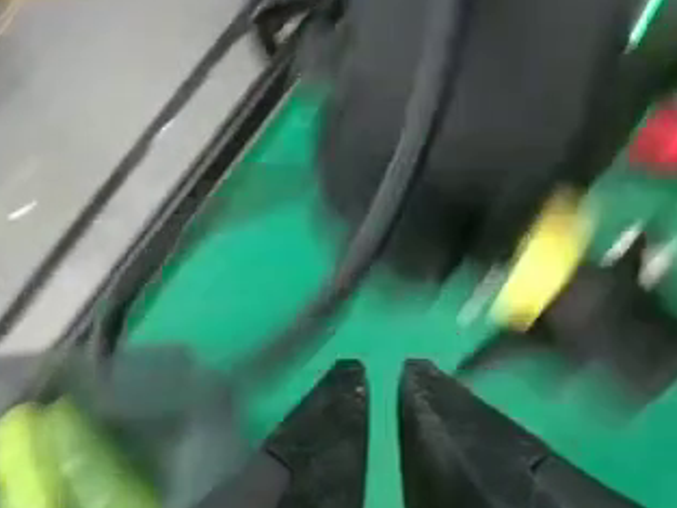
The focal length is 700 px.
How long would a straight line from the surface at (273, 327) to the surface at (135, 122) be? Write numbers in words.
one thousand eight hundred forty-five millimetres
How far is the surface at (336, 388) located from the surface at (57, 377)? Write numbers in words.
three hundred sixty-seven millimetres
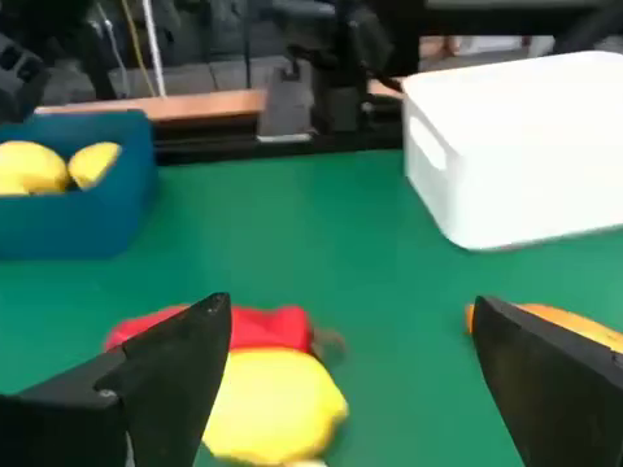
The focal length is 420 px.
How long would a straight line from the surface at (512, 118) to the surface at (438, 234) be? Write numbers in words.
one hundred thirty-one millimetres
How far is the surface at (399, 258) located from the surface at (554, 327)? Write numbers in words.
two hundred twenty-nine millimetres
